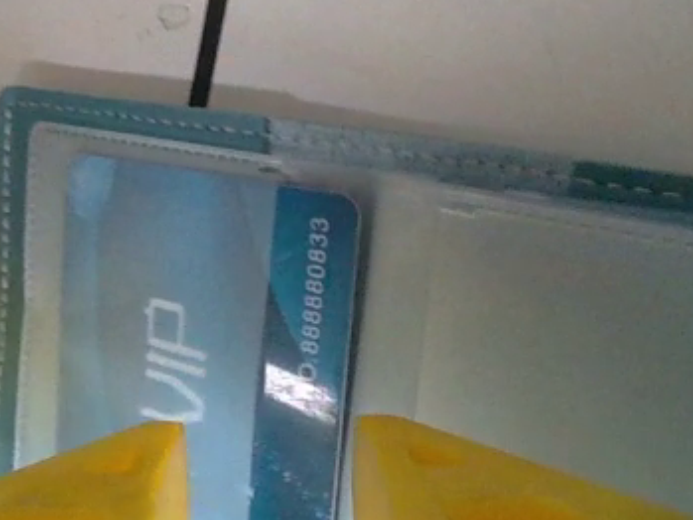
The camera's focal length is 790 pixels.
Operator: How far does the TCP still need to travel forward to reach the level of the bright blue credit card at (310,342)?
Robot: Looks like 2.3 centimeters.
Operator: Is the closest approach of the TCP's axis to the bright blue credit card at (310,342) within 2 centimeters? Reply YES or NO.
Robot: YES
